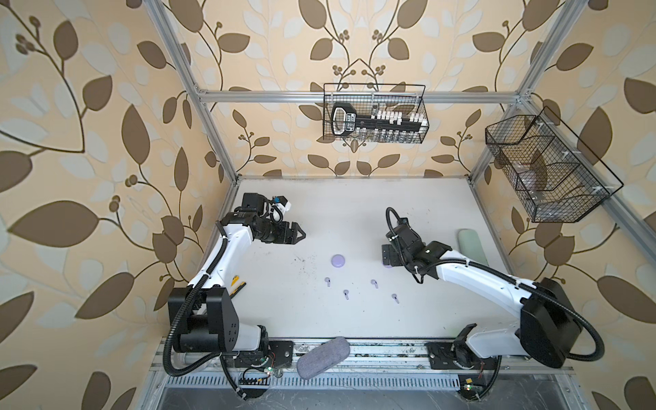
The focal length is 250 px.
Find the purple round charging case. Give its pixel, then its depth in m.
(338, 260), 0.941 m
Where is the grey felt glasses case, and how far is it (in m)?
(333, 351), 0.728 m
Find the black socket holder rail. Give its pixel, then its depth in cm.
(346, 120), 85.0 cm
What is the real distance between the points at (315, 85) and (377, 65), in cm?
22.8
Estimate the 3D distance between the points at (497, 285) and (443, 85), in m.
0.73
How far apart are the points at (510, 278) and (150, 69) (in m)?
1.06
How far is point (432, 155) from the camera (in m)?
1.17
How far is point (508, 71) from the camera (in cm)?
87.3
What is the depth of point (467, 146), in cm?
111.9
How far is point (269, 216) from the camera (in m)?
0.75
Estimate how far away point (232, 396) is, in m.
0.69
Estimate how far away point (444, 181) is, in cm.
122.8
